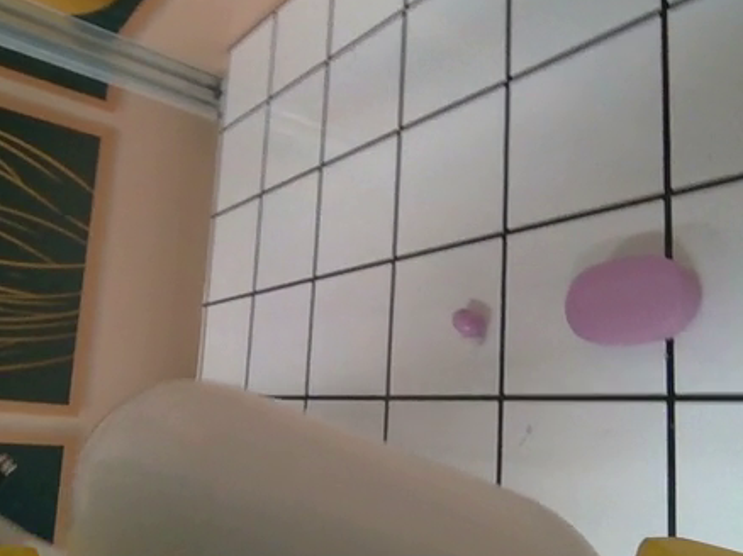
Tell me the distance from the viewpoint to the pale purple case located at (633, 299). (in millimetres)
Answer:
311mm
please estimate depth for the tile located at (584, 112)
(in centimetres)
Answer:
37.4cm
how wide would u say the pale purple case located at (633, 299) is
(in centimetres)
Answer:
4.1cm
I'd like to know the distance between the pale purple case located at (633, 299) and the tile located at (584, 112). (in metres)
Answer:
0.125m
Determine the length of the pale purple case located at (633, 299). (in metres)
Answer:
0.059m
